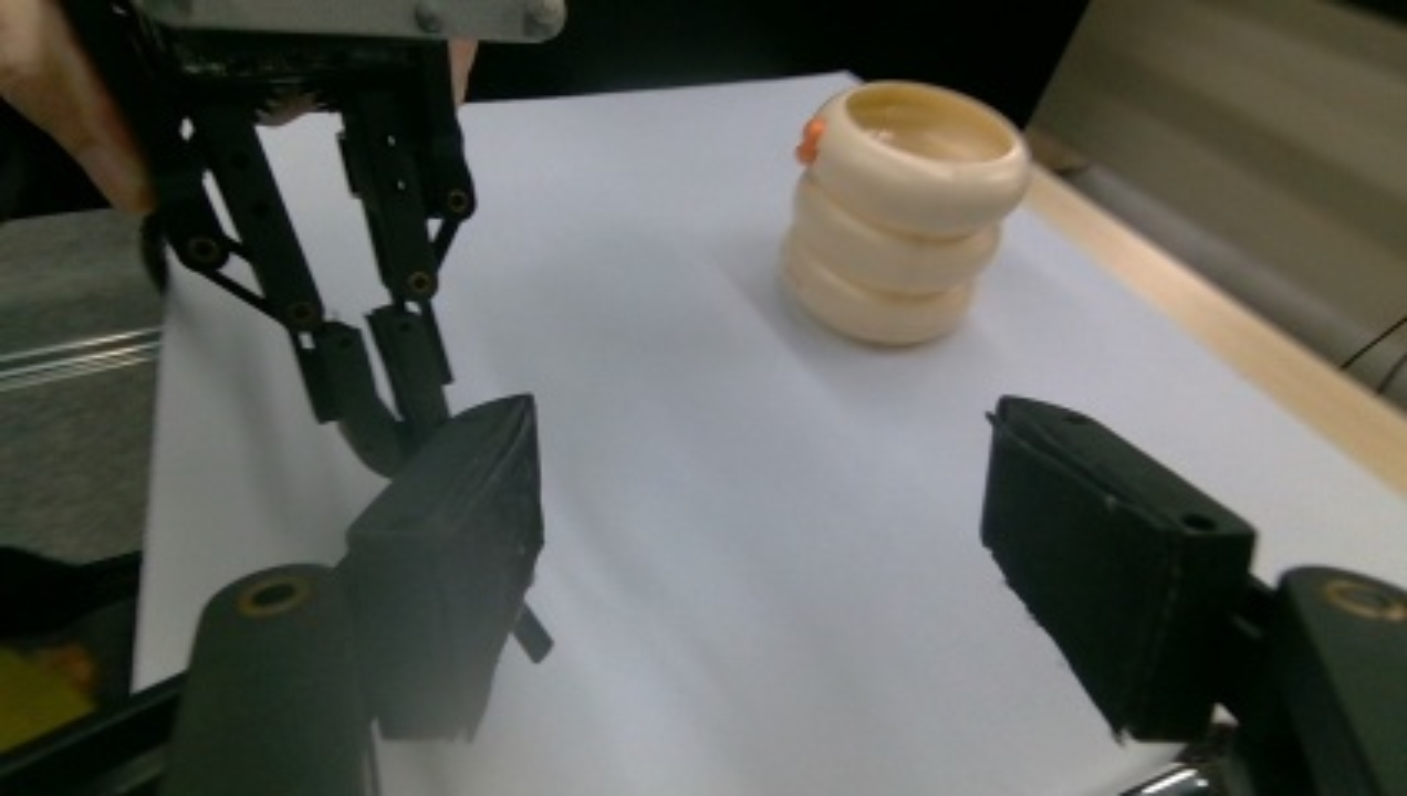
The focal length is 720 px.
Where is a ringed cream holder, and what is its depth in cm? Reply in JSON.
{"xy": [887, 233], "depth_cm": 31.6}
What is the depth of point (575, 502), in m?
0.28
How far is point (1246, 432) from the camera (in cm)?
34.7
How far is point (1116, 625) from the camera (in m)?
0.07
